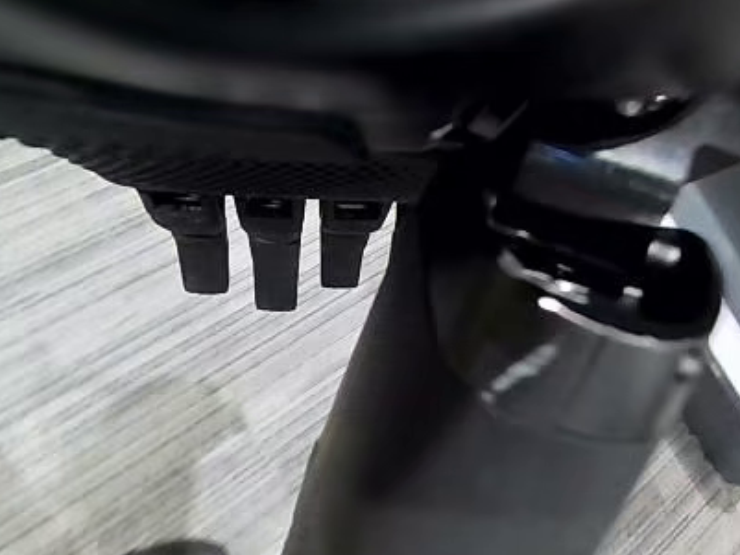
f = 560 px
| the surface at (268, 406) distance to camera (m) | 0.590 |
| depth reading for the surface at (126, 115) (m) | 0.064 |
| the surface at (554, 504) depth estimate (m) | 0.083 |
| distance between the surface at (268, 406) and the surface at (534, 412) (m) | 0.544 |
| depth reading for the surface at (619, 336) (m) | 0.071 |
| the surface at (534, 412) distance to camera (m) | 0.077 |
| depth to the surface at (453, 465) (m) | 0.083 |
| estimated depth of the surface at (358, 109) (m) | 0.064 |
